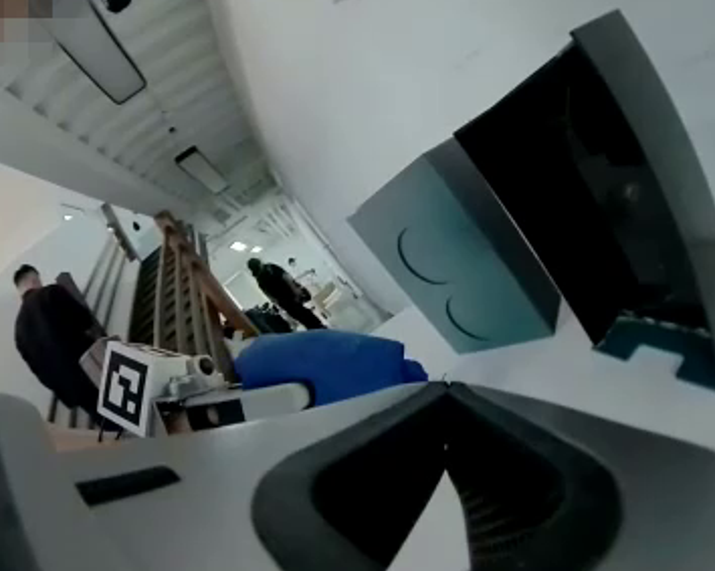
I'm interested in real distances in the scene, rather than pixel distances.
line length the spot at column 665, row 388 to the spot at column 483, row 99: 37.4 centimetres
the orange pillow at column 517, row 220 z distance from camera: no orange pillow visible
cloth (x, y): column 326, row 362
